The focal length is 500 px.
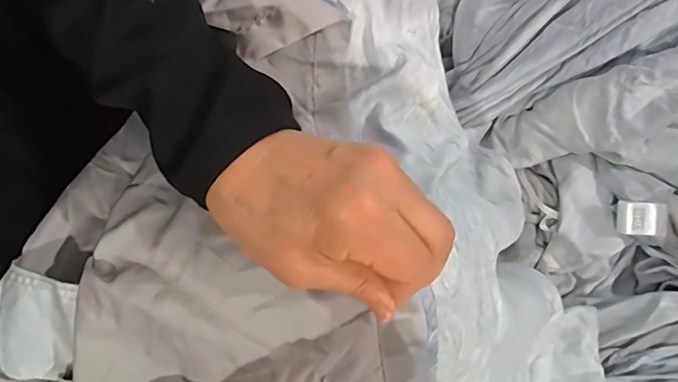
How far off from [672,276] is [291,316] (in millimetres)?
550

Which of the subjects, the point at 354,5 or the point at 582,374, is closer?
the point at 354,5

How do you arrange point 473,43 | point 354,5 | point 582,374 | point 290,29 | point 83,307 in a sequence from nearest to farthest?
1. point 83,307
2. point 290,29
3. point 354,5
4. point 582,374
5. point 473,43

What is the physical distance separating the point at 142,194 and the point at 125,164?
6.4cm

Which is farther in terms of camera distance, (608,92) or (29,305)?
(608,92)

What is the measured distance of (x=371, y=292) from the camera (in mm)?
243

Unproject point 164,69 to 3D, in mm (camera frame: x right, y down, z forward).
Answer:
(-79, -55, 224)

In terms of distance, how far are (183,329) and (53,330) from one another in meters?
0.083

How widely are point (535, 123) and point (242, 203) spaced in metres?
0.539

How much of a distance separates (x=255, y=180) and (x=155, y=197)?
0.095m

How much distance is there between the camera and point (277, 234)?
0.214 meters

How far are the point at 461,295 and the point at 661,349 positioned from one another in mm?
427

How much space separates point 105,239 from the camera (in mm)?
274

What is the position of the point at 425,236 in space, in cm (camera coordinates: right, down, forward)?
(3.9, 2.0, 22.5)

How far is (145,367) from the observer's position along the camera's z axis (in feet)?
0.908

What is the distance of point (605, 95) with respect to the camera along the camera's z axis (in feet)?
1.927

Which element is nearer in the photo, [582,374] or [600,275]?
[582,374]

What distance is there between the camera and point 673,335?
56.6cm

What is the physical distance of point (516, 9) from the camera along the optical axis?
2.293 feet

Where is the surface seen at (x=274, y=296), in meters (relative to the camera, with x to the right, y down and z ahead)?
(-0.035, 0.057, 0.267)

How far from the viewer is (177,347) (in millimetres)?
270

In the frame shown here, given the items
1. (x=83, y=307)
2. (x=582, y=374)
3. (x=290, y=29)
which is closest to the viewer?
(x=83, y=307)

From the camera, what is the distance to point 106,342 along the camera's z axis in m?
0.269
